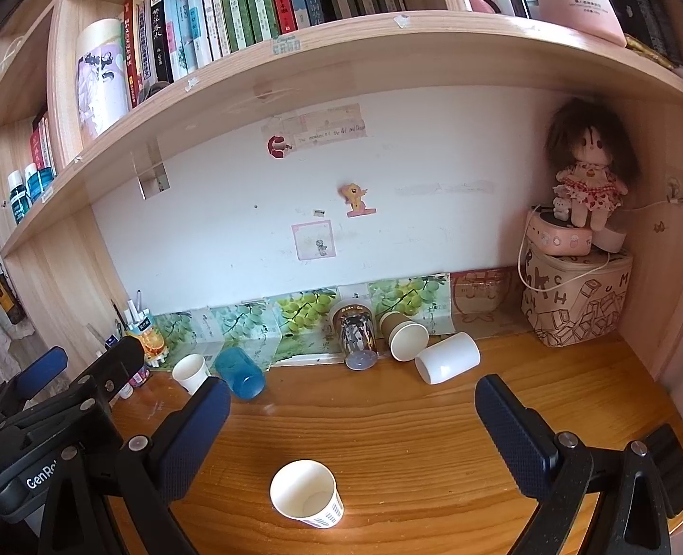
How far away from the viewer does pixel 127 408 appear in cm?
48.5

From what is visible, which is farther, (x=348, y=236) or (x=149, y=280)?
(x=149, y=280)

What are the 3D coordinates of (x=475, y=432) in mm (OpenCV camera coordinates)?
(180, 209, 327)

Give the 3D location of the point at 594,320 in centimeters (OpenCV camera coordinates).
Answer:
(44.4, 6.9, 37.1)

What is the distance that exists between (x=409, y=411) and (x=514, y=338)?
0.245 meters

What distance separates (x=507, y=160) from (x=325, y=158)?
0.311 metres

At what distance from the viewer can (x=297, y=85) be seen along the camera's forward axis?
0.246 m

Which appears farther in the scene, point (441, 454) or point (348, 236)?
point (348, 236)

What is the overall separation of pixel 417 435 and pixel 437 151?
1.412ft

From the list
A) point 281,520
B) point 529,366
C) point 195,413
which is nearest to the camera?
point 195,413

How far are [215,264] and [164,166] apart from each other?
23.3 centimetres

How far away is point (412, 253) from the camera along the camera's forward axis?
51.4cm

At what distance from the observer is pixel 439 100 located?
0.384 metres

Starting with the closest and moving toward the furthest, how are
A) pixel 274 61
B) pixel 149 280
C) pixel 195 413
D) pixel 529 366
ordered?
1. pixel 195 413
2. pixel 274 61
3. pixel 529 366
4. pixel 149 280

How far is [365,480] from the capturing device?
1.002ft

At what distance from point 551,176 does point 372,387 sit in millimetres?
495

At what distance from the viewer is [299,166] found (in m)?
0.463

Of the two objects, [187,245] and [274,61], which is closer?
[274,61]

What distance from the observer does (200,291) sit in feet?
1.971

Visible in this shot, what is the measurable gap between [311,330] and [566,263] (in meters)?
0.501

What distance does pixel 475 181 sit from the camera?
0.441 metres

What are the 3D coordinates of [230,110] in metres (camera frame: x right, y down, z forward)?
(-0.124, -0.186, 0.270)

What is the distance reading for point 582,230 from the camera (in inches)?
13.48
